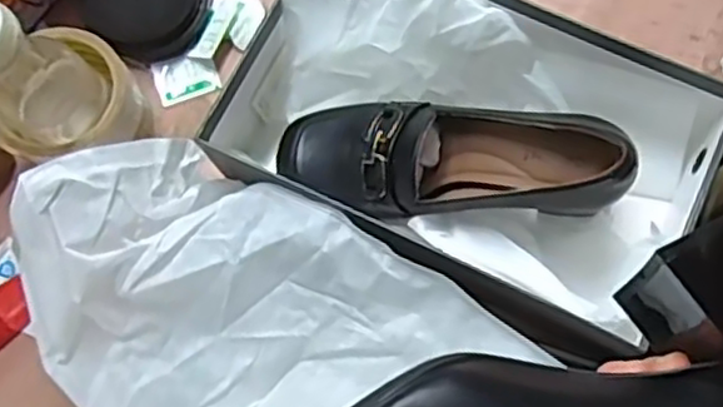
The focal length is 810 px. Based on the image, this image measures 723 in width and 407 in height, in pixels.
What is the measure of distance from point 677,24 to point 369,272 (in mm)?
310

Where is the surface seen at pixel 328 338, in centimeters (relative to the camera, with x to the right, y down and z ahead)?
(-2.0, 8.2, 50.3)

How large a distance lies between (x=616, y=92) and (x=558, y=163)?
76 millimetres

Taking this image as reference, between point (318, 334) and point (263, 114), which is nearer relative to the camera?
point (318, 334)

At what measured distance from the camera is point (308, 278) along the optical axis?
1.640ft

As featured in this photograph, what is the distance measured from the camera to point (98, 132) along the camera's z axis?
522 millimetres

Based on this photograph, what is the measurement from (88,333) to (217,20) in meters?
0.248

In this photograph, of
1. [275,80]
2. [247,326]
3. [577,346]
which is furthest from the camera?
[275,80]

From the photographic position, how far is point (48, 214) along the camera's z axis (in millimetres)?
460

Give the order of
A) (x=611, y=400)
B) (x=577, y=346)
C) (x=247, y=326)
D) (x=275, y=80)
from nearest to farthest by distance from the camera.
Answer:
(x=611, y=400)
(x=577, y=346)
(x=247, y=326)
(x=275, y=80)

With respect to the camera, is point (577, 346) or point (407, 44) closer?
point (577, 346)

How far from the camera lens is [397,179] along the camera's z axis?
520 mm

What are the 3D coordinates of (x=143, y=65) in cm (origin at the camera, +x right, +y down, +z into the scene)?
(-16.2, -10.3, 61.0)

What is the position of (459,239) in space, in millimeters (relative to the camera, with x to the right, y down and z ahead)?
(63, 23, 518)

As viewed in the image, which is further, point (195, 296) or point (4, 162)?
point (4, 162)

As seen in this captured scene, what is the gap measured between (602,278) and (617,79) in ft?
0.442

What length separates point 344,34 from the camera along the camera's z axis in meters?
0.544

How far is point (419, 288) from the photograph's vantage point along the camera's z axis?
1.596 feet

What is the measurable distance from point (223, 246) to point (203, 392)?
0.093 meters

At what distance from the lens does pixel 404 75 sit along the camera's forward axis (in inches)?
21.80

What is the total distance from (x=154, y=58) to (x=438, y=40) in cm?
22.2

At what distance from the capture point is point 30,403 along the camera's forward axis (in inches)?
21.92

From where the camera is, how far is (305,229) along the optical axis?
19.18 inches
